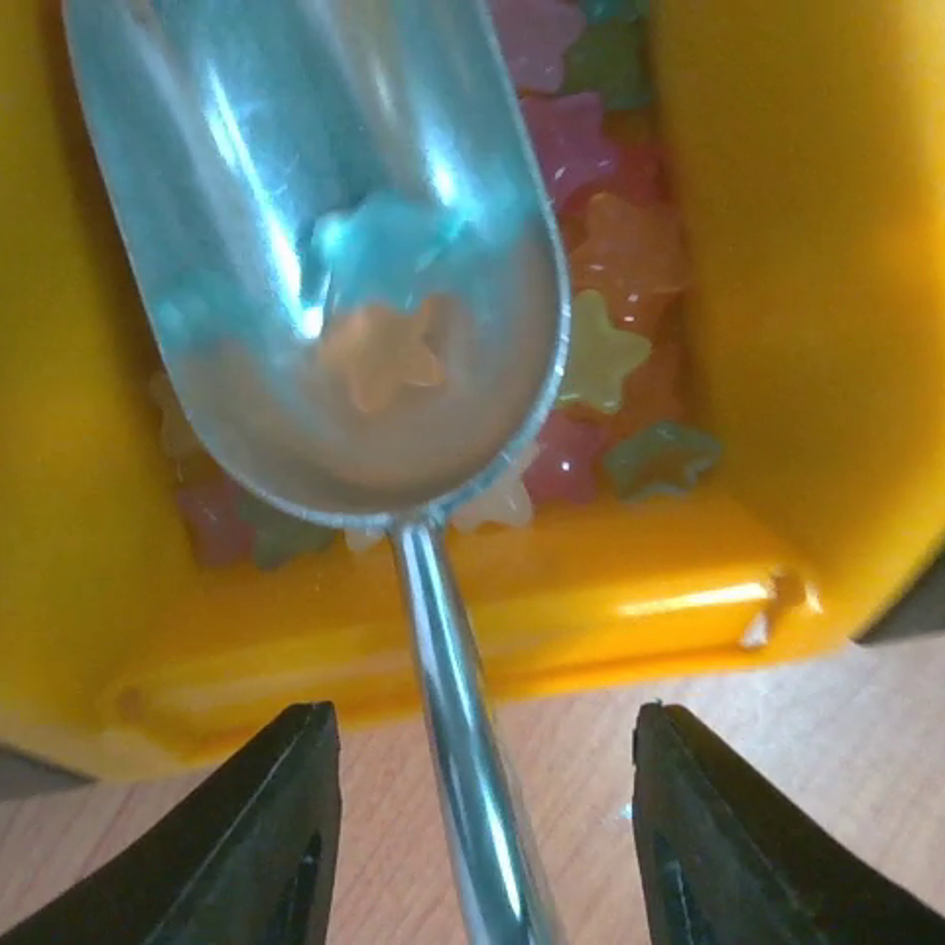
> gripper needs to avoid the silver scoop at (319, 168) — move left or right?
right
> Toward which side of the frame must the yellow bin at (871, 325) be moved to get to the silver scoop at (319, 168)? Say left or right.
left
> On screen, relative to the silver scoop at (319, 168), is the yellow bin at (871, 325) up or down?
down
